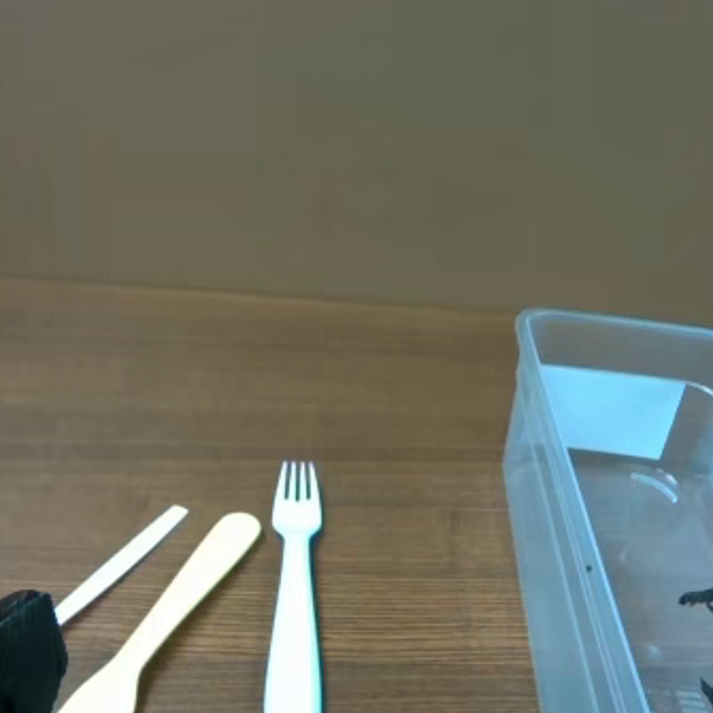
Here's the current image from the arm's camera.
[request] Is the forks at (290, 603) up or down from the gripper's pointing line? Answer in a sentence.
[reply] To aim directly at the forks at (290, 603), the end effector must shift, in its own frame, down.
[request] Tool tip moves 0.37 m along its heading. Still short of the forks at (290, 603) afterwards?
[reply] No
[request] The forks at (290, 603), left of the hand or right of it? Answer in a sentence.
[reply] Aligning the TCP with the forks at (290, 603) requires a shift to the left.
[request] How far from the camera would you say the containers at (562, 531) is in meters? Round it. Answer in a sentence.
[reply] From the viewpoint of this photo, the containers at (562, 531) are 0.25 m away.
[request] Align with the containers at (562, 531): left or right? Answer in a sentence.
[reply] In this image, the containers at (562, 531) sit on the gripper's right.
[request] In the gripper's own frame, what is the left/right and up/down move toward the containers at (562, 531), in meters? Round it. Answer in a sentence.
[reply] The in-plane displacement from the gripper axis to the containers at (562, 531) amounts to 0.06 m right and 0.09 m down.
